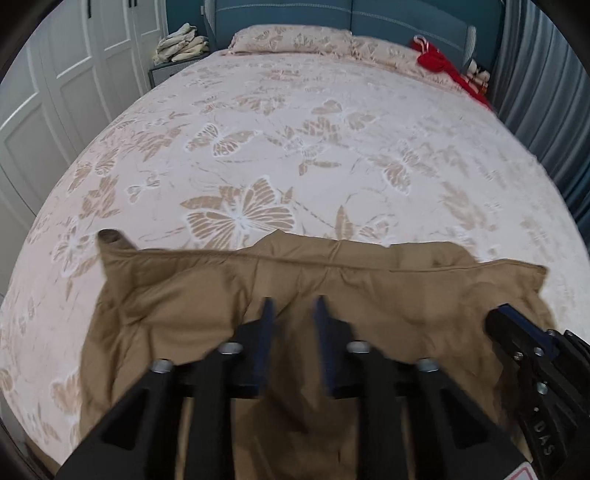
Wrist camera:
### How far apart are the point at (x=118, y=167) and the bed at (x=332, y=129) in real space, point to point? Roughly is fine. Write numbers in words.
forty-one centimetres

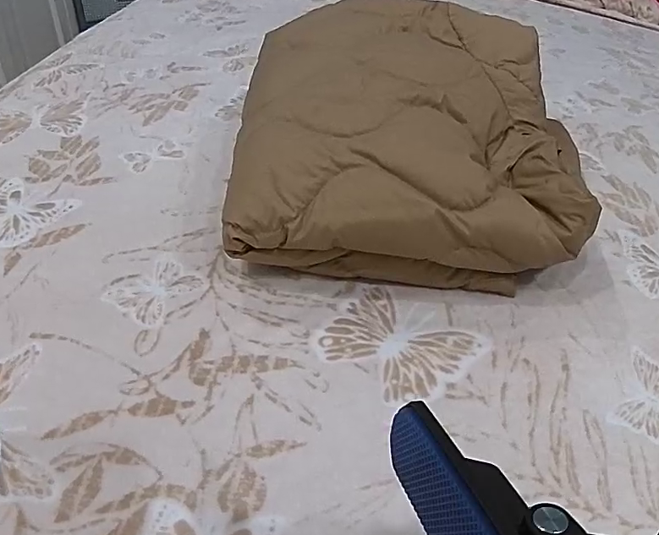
### How far apart are the bed at (x=109, y=297) and the point at (x=61, y=444) in real space, point to point? Roughly is fine. Write numbers in words.
thirteen centimetres

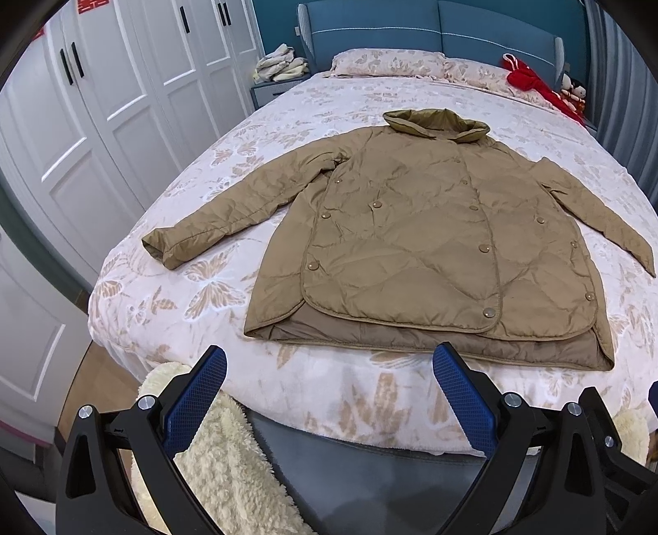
### How far apart are the bed at (x=172, y=304) and the point at (x=238, y=155) in real space, point to point? Roughly is fine. Write numbers in words.
forty-five centimetres

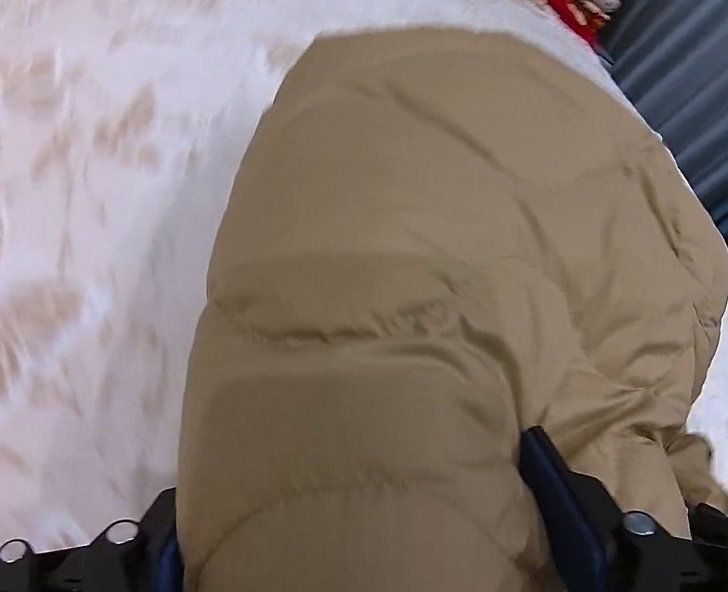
### How far apart are the point at (x=119, y=547) and the point at (x=200, y=90) in real space, point to point? Roughly is fine. Write numbers in words.
twenty-seven centimetres

